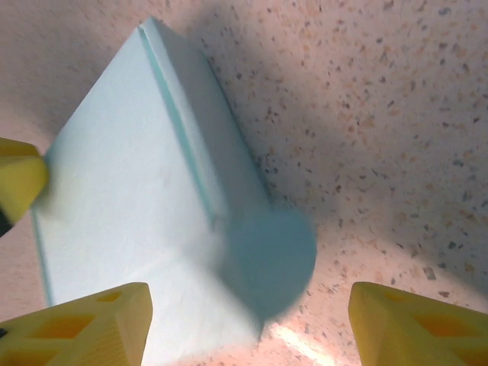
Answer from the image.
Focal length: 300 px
Q: how much sideways and how much vertical for the gripper to target the box at <130, 206>
A: Go 55 mm to the left and 3 mm up.
Q: Tell me the along-axis distance from the gripper's tips to the box at <130, 206>.
A: 51 mm along the approach axis.
